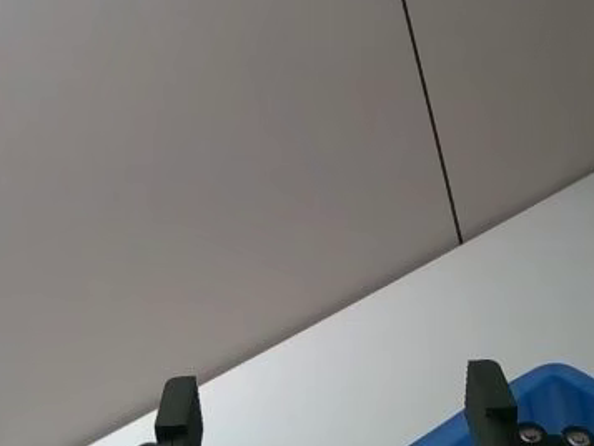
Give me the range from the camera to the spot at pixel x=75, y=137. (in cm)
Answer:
around 46.7 centimetres
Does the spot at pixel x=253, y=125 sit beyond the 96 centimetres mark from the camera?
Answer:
no
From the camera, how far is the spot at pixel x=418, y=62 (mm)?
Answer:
around 590 millimetres
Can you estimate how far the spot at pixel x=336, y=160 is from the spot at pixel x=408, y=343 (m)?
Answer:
around 0.165 metres
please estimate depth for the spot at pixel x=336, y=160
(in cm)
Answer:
around 57.2 centimetres
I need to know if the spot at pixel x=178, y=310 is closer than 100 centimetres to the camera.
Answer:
yes
